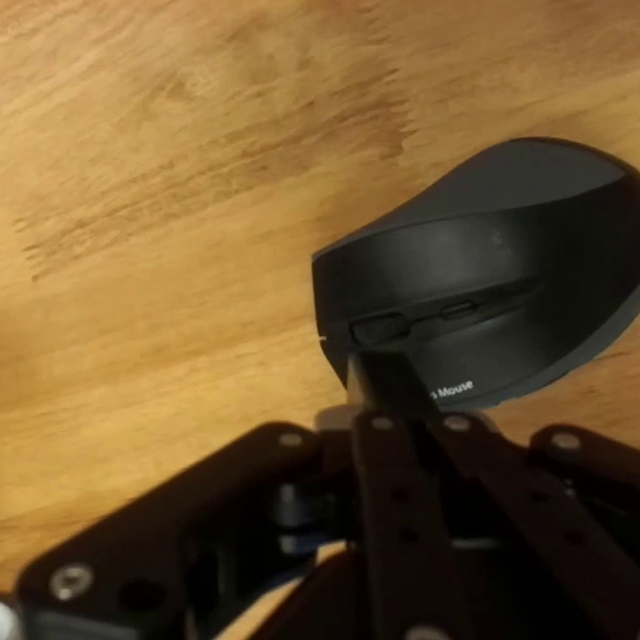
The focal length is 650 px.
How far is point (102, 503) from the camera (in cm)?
23.9
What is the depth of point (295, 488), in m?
0.12
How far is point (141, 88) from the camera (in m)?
0.21
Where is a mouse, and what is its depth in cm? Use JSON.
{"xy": [494, 282], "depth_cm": 17.3}
